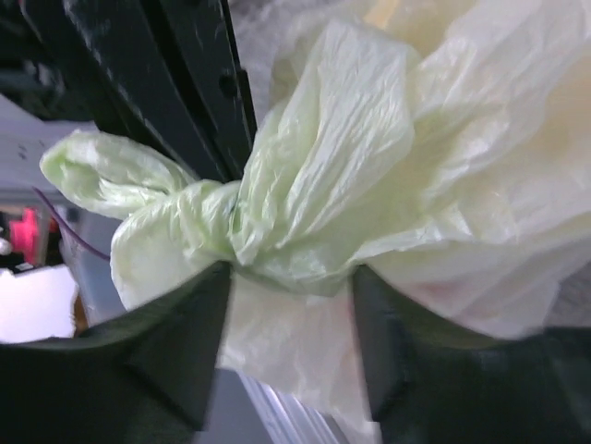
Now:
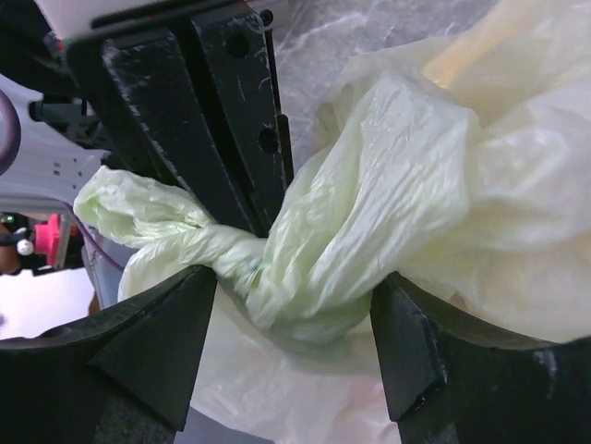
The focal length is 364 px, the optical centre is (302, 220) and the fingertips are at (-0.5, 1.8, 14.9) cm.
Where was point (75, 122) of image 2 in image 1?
[29, 90]
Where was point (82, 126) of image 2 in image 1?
[38, 95]
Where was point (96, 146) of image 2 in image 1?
[56, 117]
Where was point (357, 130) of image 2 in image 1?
[315, 74]
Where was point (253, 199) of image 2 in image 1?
[217, 142]
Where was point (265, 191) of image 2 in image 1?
[228, 133]
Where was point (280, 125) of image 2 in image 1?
[239, 76]
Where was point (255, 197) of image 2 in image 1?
[219, 140]
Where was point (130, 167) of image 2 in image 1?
[98, 125]
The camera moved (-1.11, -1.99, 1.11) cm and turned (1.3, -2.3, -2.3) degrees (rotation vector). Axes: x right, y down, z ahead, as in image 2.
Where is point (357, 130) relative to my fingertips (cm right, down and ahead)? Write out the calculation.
Same point in image 1: (315, 74)
Lens distortion: small
Without the rotation = (315, 74) rotated by (-1.3, 2.3, 2.3) degrees = (335, 84)
Shift in y = 84 - 130 = -46 px
Pixels from centre = 84 - 220 = -136 px
Depth = (focal length * move down - pixels from centre * move ahead) / shift = (364 * (-1.99) - (-136) * 1.11) / (-46) = (-724.36 - (-150.96)) / (-46) = -573.4 / (-46) = 12.5 cm
Right of the camera = (x - centre x) * depth / focal length = (357 - 302) * 12.5 / 364 = 1.9 cm
Down from the camera = (y - centre y) * depth / focal length = (130 - 220) * 12.5 / 364 = -3.1 cm
From the fingertips = (right, down, depth) - fingertips = (1.9, -3.1, 12.5) - (-0.5, 1.8, 14.9) = (2.4, -4.9, -2.4) cm
Between the fingers? no
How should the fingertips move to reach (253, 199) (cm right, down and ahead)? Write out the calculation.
Same point in image 1: (217, 142)
Lens distortion: small
Without the rotation = (217, 142) rotated by (-1.3, 2.3, 2.3) degrees = (236, 148)
Shift in y = 148 - 199 = -51 px
Pixels from centre = 148 - 220 = -72 px
Depth = (focal length * move down - pixels from centre * move ahead) / shift = (364 * (-1.99) - (-72) * 1.11) / (-51) = (-724.36 - (-79.92)) / (-51) = -644.44 / (-51) = 12.6 cm
Right of the camera = (x - centre x) * depth / focal length = (253 - 302) * 12.6 / 364 = -1.7 cm
Down from the camera = (y - centre y) * depth / focal length = (199 - 220) * 12.6 / 364 = -0.7 cm
From the fingertips = (right, down, depth) - fingertips = (-1.7, -0.7, 12.6) - (-0.5, 1.8, 14.9) = (-1.2, -2.5, -2.3) cm
Between the fingers? no
